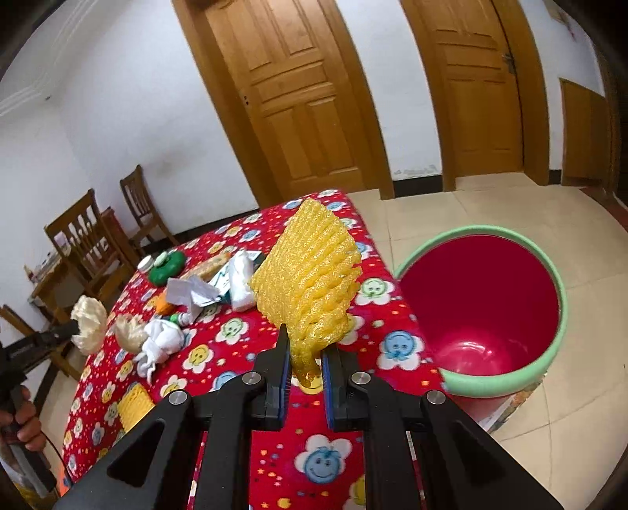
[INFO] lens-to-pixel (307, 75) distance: 1.2 m.
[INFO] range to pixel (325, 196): 0.5 m.
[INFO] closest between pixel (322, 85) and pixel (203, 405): Pixel (203, 405).
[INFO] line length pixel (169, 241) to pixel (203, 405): 2.5 m.
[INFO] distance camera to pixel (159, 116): 1.3 m.
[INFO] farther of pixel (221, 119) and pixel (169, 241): Pixel (169, 241).
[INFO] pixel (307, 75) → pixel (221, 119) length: 0.6 m.
